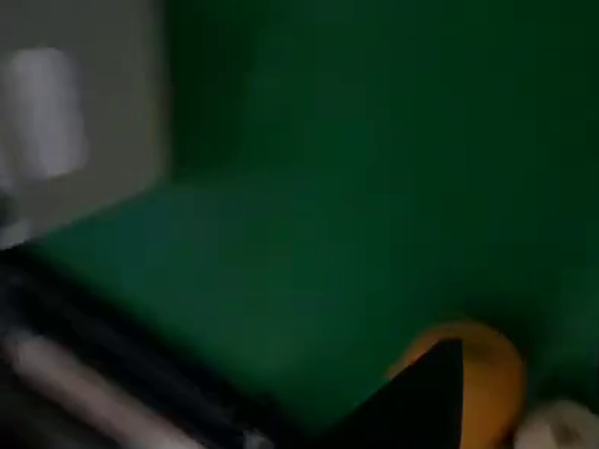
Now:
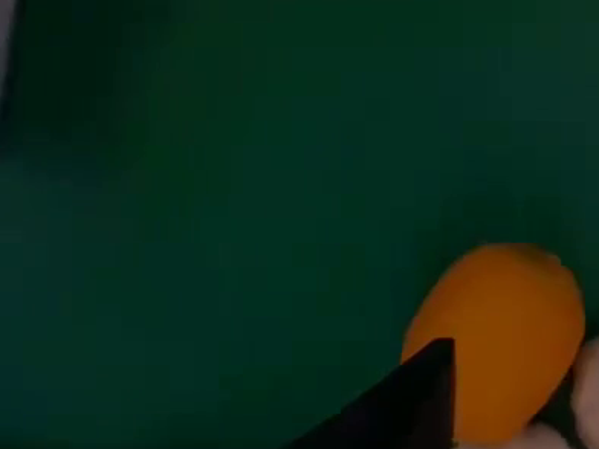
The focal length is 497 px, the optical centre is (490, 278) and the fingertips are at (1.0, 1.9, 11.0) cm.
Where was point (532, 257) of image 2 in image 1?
[475, 352]
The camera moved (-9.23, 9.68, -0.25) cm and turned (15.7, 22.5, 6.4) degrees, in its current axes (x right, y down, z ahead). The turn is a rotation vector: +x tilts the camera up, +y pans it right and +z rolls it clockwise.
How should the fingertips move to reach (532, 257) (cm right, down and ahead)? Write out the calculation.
In image 1: (475, 352)
Lens distortion: small
With the camera's turn undone = (475, 352) rotated by (-15.7, -22.5, -6.4) degrees = (273, 532)
Shift in y = 532 - 257 = 275 px
Pixels from centre = 532 - 278 = 254 px
Depth = (focal length * move down - pixels from centre * move ahead) / shift = (497 * 9.68 - 254 * (-0.25)) / 275 = (4810.96 - (-63.5)) / 275 = 4874.46 / 275 = 17.7 cm
Right of the camera = (x - centre x) * depth / focal length = (532 - 490) * 17.7 / 497 = 1.5 cm
Down from the camera = (y - centre y) * depth / focal length = (257 - 278) * 17.7 / 497 = -0.7 cm
Offset = (right, down, depth) - fingertips = (1.5, -0.7, 17.7) - (1.0, 1.9, 11.0) = (0.5, -2.6, 6.7) cm
Between the fingers? no
